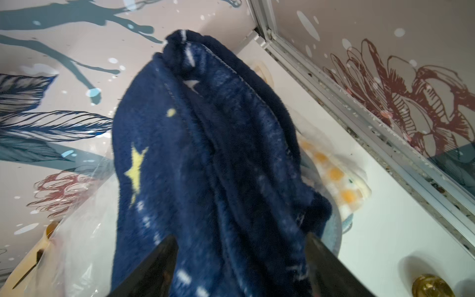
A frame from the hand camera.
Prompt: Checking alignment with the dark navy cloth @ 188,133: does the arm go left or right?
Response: left

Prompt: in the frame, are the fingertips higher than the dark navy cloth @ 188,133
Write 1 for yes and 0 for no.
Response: 0

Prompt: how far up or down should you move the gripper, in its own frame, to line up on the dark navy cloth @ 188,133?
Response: up 2.3 cm

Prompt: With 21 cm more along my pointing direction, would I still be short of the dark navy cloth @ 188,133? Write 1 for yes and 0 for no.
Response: 0

